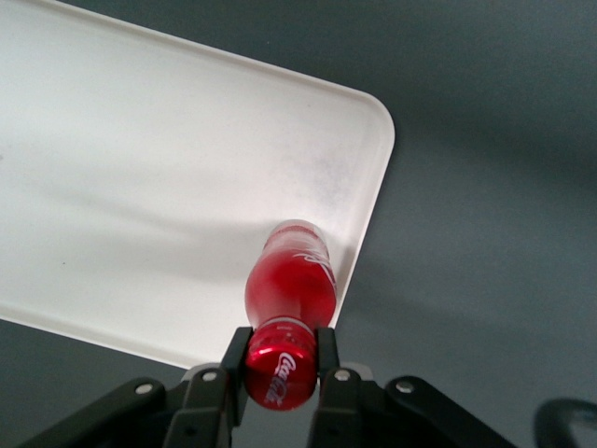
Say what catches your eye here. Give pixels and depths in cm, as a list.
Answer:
- coke bottle (290, 290): 17.2 cm

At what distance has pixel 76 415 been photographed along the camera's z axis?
92mm

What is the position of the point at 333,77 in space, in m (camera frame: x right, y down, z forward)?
(0.024, -0.116, 0.281)

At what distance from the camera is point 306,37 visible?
0.906 feet

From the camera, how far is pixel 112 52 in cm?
27.8

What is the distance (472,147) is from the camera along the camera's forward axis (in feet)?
0.954

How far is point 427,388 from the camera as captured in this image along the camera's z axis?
0.100 m

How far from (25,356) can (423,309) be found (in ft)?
1.193

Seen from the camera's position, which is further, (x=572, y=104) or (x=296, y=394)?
(x=572, y=104)

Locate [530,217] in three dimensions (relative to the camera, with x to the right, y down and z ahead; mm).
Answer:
(192, -6, 301)

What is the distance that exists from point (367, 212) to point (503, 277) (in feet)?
0.443

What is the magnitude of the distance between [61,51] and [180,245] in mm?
177

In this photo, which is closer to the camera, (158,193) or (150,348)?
(158,193)

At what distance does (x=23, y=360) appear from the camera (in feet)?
1.075

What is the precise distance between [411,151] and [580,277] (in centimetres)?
18.8

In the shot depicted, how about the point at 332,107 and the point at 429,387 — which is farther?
the point at 332,107

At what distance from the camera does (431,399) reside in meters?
0.096

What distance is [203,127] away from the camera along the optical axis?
28.8cm
